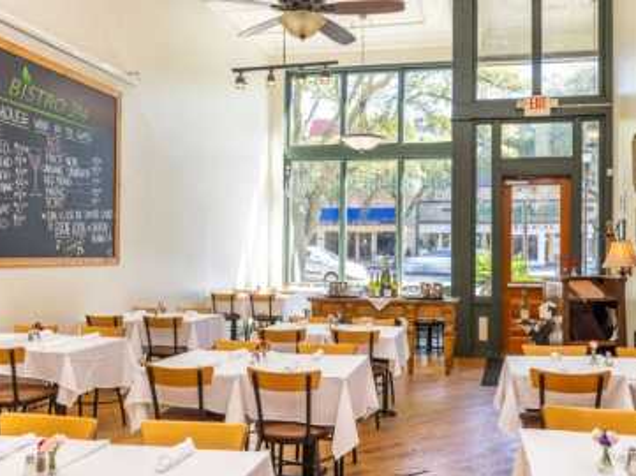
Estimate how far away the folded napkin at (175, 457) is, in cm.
216.4
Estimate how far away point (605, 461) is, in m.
2.146
